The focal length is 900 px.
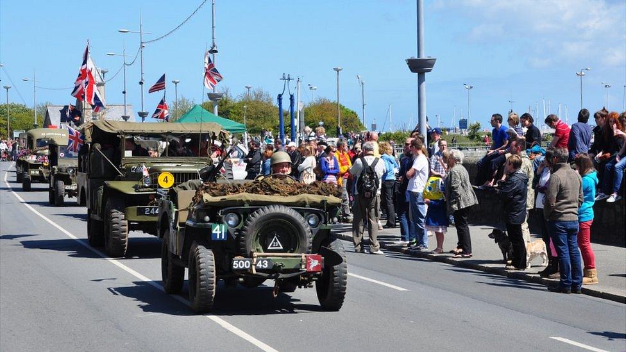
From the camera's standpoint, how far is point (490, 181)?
1744 cm

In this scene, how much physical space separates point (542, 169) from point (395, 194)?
5.96 m

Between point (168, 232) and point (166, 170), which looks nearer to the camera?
point (168, 232)

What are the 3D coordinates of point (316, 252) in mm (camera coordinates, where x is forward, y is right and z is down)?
(10438, 41, 890)

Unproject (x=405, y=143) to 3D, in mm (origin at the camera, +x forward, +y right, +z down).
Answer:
(18312, 1867, -650)

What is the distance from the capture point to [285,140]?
4816 cm

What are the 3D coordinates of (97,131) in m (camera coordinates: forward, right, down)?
(17.62, -4.20, -0.86)

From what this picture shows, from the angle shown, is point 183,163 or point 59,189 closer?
point 183,163

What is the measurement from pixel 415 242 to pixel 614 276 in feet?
15.0

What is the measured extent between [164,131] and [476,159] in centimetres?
817

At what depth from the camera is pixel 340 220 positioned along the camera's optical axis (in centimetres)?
1134

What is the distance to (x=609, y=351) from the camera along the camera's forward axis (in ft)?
28.4

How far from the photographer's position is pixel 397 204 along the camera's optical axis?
1770 cm

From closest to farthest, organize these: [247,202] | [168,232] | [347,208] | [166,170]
[247,202]
[168,232]
[166,170]
[347,208]

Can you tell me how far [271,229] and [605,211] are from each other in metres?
8.92

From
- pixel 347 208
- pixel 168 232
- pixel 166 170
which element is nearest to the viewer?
pixel 168 232

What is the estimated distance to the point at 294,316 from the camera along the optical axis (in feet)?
33.5

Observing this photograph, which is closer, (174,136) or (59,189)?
(174,136)

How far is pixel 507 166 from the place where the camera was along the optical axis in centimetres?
1374

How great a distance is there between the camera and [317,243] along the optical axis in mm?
10359

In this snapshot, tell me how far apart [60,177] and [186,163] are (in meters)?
13.9

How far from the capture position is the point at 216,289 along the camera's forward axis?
12.2 meters

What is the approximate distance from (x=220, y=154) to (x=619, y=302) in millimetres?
9094
